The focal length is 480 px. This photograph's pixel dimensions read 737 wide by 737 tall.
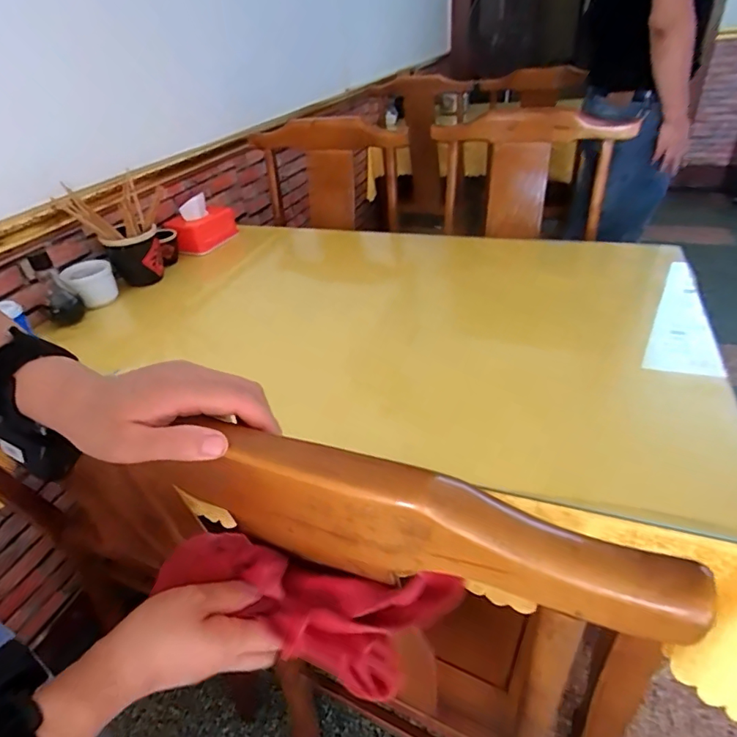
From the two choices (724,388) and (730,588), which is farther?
(724,388)

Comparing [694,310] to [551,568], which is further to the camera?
[694,310]

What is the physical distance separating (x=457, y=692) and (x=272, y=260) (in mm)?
1194

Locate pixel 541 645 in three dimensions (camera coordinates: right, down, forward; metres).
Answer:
(0.104, 0.167, 0.287)

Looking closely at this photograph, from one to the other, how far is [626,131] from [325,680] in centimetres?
129.2

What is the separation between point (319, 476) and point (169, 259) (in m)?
0.995

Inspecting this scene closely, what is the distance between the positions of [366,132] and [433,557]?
3.840 ft

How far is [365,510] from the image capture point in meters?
0.260

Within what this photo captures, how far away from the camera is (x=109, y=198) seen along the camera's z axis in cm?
101.2

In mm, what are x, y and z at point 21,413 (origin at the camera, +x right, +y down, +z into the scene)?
(-225, 29, 308)

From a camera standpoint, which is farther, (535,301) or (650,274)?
(535,301)

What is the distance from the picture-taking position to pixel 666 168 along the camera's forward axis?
1.508 meters

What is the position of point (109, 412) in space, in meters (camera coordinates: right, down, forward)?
(-0.156, 0.026, 0.285)

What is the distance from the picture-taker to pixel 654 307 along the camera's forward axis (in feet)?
3.530

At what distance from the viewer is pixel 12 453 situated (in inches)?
13.29

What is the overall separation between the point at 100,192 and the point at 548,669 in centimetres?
114.1

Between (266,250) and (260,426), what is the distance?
1206 mm

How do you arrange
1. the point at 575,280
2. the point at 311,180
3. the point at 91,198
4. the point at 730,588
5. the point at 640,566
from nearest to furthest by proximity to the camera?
the point at 640,566 < the point at 730,588 < the point at 91,198 < the point at 575,280 < the point at 311,180

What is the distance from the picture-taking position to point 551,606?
0.255 metres

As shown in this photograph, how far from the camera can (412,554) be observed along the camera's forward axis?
0.275 meters

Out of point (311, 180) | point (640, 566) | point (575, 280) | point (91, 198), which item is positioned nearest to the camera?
point (640, 566)

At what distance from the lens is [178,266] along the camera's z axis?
3.625 feet

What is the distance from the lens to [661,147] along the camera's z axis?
57.58 inches
